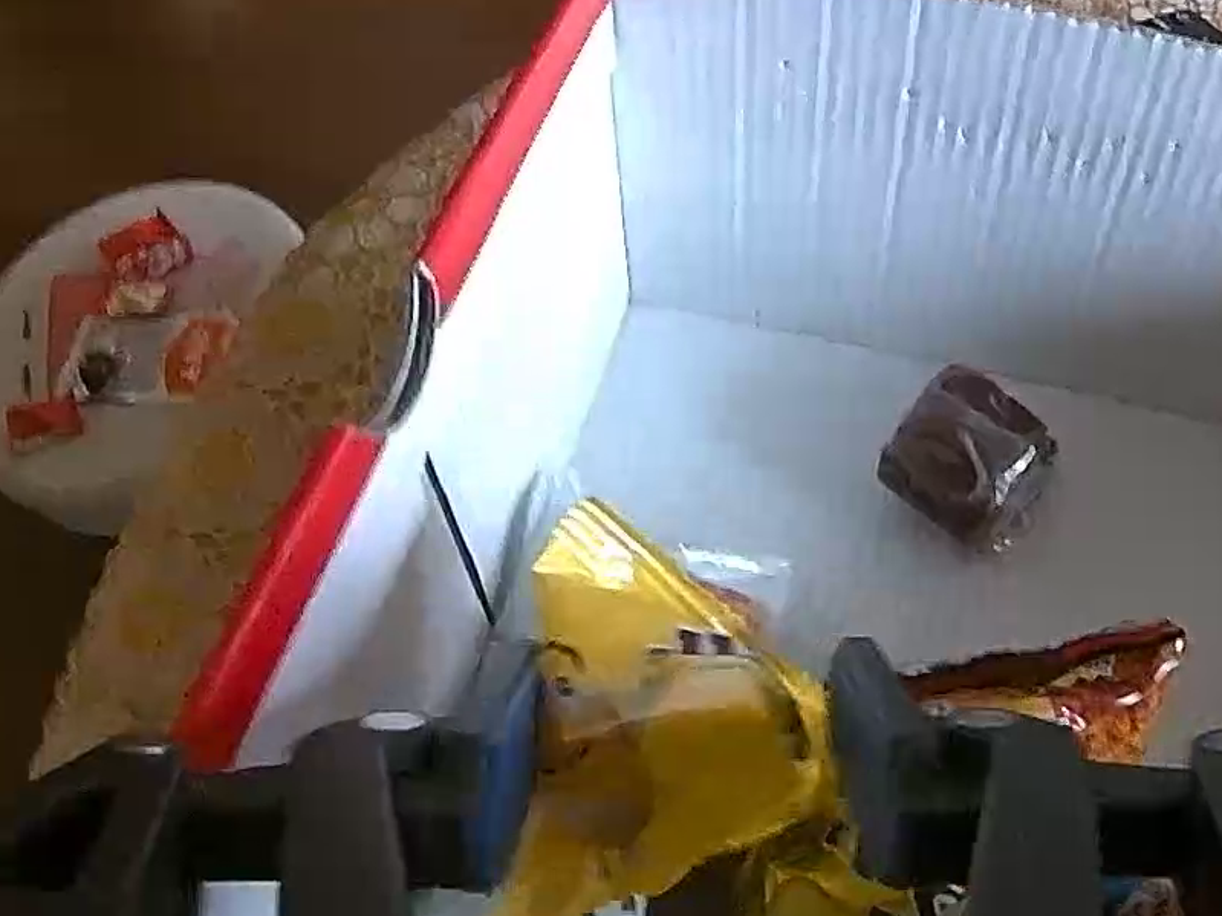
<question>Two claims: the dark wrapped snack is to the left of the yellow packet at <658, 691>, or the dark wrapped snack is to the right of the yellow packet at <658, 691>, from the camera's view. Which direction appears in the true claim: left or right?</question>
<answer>Right</answer>
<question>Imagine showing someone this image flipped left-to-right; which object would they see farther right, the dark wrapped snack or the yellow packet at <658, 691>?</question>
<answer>The yellow packet</answer>
